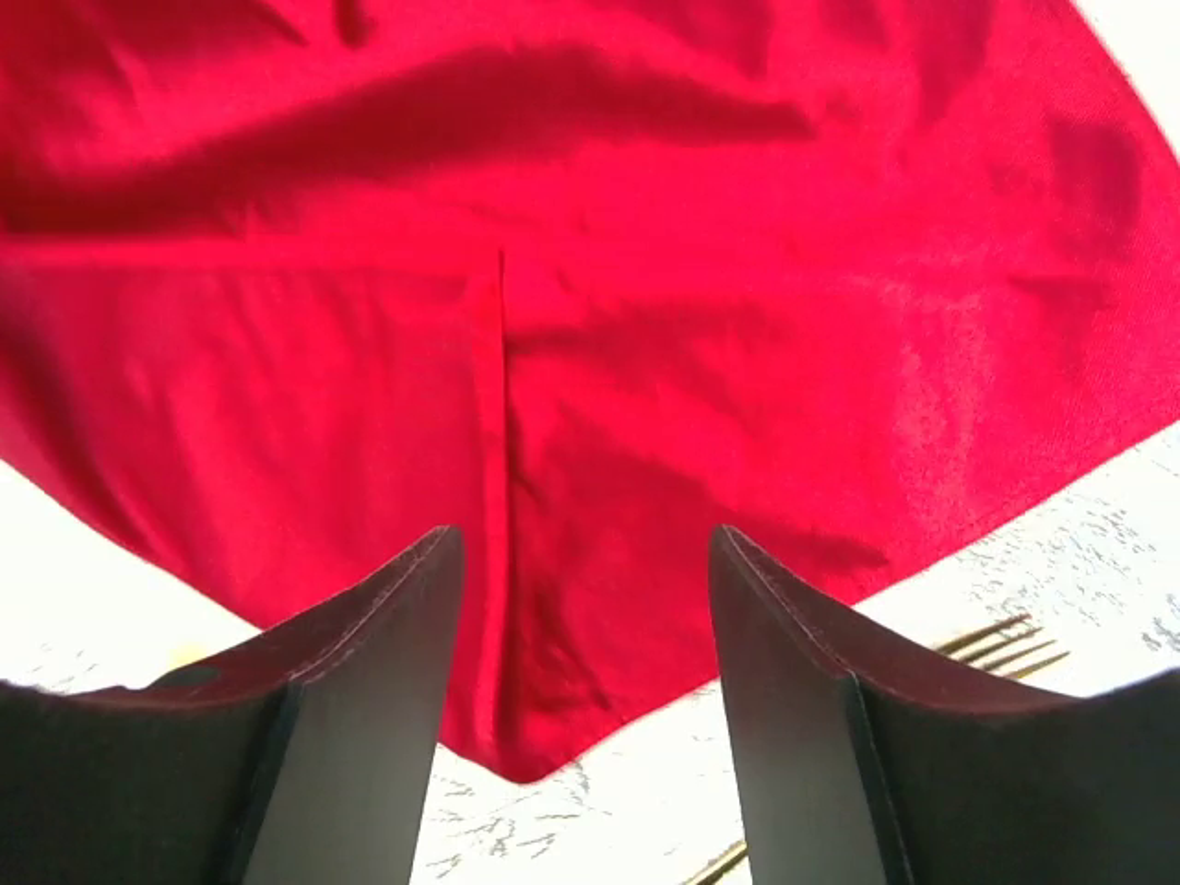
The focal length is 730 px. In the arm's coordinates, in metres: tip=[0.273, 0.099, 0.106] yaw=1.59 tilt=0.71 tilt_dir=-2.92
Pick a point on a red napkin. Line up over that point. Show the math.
Red napkin: pixel (579, 281)
Spot straight below the gripper: (635, 459)
Gap right in the image ≈ -0.019 m
Gap up in the image ≈ 0.057 m
Image right, in the arm's axes = (cos(yaw), sin(yaw)) = (cos(1.59), sin(1.59)) = (-0.019, 1.000)
Image up, in the arm's axes = (-sin(yaw), cos(yaw)) = (-1.000, -0.019)
Move = gap right × image right + gap up × image up = -0.019 × (-0.019, 1.000) + 0.057 × (-1.000, -0.019) = (-0.057, -0.020) m
Target = tip + move = (0.273, 0.099) + (-0.057, -0.020) = (0.216, 0.079) m
Distance to move = √((-0.057)² + (-0.020)²) = 0.060 m
Already lined up (within 0.02 m)? 0.060 ≥ 0.02, so no
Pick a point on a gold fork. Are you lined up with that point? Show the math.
Gold fork: pixel (978, 649)
Spot straight below the gripper: (635, 459)
Gap right in the image ≈ 0.112 m
Gap up in the image ≈ -0.060 m
Image right, in the arm's axes = (cos(yaw), sin(yaw)) = (cos(1.59), sin(1.59)) = (-0.019, 1.000)
Image up, in the arm's axes = (-sin(yaw), cos(yaw)) = (-1.000, -0.019)
Move = gap right × image right + gap up × image up = 0.112 × (-0.019, 1.000) + (-0.060) × (-1.000, -0.019) = (0.058, 0.113) m
Target = tip + move = (0.273, 0.099) + (0.058, 0.113) = (0.331, 0.212) m
Distance to move = √(0.058² + 0.113²) = 0.127 m
Lined up (within 0.02 m)? 0.127 ≥ 0.02, so no
